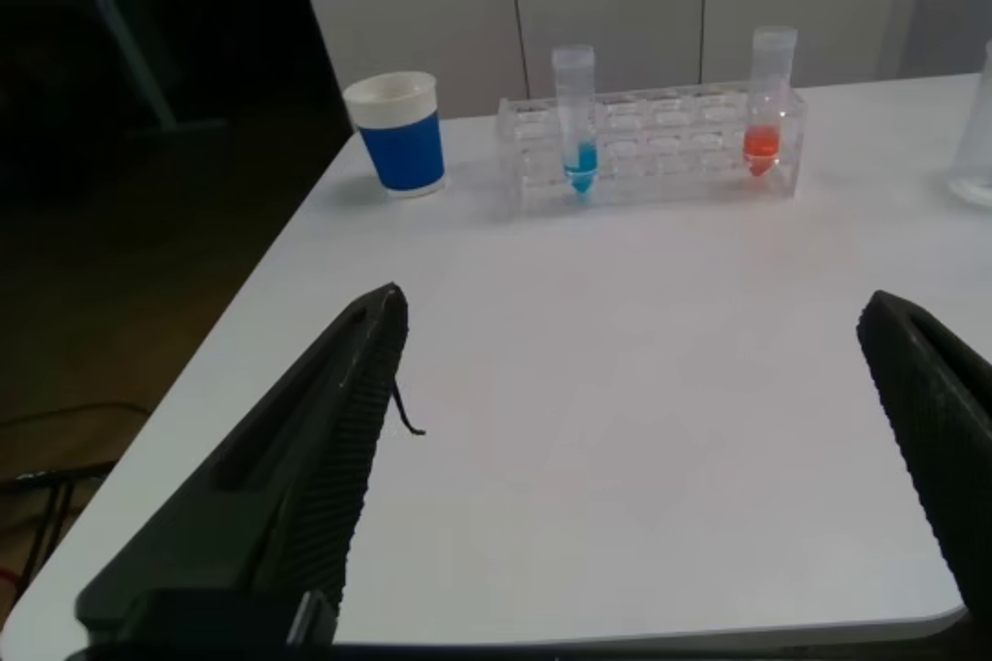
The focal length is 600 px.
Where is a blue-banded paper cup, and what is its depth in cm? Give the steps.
Pixel: (410, 153)
Opposite edges: (388, 75), (400, 195)
Size in pixels = √((400 - 388)² + (195 - 75)²) = 121 px
True size ≈ 10.7 cm
Depth = focal length · true size / size in pixels = 600 · 10.7 / 121 = 53.1 cm
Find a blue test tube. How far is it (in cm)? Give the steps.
Pixel: (574, 57)
Opposite edges: (572, 46), (576, 189)
Size in pixels = √((576 - 572)² + (189 - 46)²) = 143 px
True size ≈ 10.6 cm
Depth = focal length · true size / size in pixels = 600 · 10.6 / 143 = 44.5 cm
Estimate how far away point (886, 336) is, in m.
0.106
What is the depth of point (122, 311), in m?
1.875
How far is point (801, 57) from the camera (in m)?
1.186
